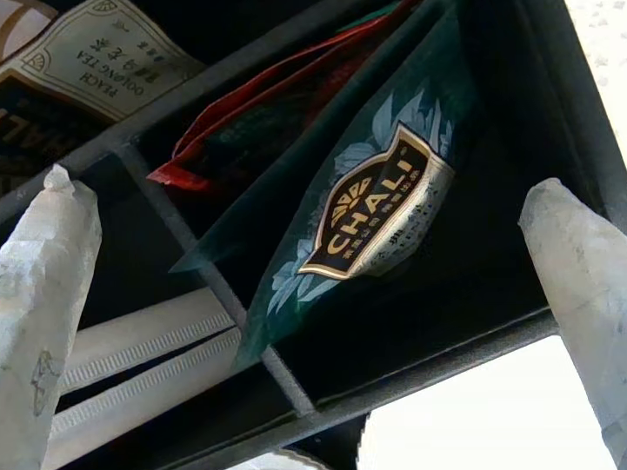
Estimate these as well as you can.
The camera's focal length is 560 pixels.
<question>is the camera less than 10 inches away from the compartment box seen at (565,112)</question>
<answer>Yes</answer>
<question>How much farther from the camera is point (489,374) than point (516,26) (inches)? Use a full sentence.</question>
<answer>From the camera, point (489,374) is more distant than point (516,26) by 2.6 inches.</answer>
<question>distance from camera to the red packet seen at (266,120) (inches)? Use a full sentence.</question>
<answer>The red packet seen at (266,120) is at a depth of 5.0 inches.</answer>
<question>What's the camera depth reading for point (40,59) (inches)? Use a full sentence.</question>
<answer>In this image, the depth of point (40,59) is roughly 5.2 inches.</answer>
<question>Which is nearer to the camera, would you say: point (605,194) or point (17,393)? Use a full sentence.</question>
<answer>Between point (605,194) and point (17,393), the one closer to the camera is point (17,393).</answer>
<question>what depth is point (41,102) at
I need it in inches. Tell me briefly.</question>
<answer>The z-distance from the camera to point (41,102) is 5.6 inches.</answer>
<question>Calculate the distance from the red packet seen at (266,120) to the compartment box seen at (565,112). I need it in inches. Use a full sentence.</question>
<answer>The segment joining the red packet seen at (266,120) and the compartment box seen at (565,112) has a length of 2.5 inches.</answer>
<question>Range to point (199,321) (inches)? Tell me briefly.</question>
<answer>Point (199,321) sits 7.1 inches from the camera.</answer>
